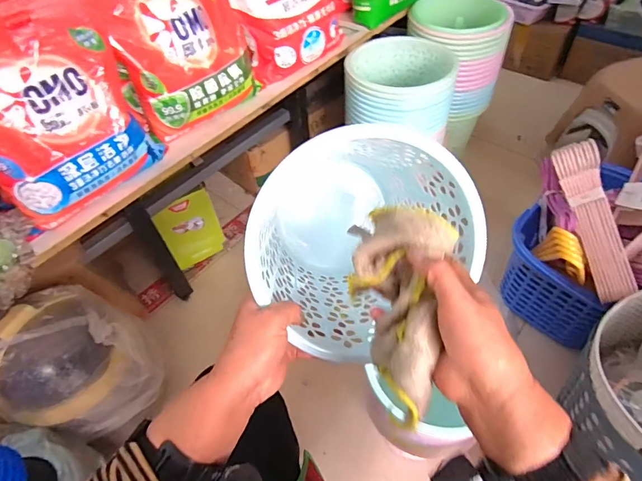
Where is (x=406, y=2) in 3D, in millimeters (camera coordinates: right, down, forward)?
(225, -627, 1081)

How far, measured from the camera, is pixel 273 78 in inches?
37.51

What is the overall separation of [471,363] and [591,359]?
51.3 centimetres

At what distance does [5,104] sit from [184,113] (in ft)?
0.91

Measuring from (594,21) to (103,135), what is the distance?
66.85 inches

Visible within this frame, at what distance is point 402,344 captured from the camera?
315mm

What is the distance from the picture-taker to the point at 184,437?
328 millimetres

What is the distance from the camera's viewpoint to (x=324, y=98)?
3.971 feet

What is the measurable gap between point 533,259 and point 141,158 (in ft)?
2.68

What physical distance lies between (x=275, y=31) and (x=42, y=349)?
0.73 meters

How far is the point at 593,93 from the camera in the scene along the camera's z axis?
3.846 feet

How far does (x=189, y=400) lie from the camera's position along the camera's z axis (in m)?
0.34

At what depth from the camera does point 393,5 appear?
105.3 centimetres

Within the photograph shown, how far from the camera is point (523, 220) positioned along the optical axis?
3.079ft

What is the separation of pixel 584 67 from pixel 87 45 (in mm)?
1706

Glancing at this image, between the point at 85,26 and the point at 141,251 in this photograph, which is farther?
the point at 141,251

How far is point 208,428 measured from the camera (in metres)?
0.33

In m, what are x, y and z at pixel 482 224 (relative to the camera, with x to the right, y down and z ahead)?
(0.156, -0.016, 0.395)

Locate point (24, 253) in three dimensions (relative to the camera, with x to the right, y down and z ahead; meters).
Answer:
(-0.465, 0.021, 0.643)

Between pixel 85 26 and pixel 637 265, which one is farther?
pixel 637 265

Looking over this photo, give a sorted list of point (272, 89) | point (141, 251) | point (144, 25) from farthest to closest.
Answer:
point (141, 251) > point (272, 89) > point (144, 25)

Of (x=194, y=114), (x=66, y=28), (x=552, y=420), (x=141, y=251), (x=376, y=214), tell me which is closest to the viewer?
(x=552, y=420)

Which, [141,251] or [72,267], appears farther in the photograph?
[141,251]
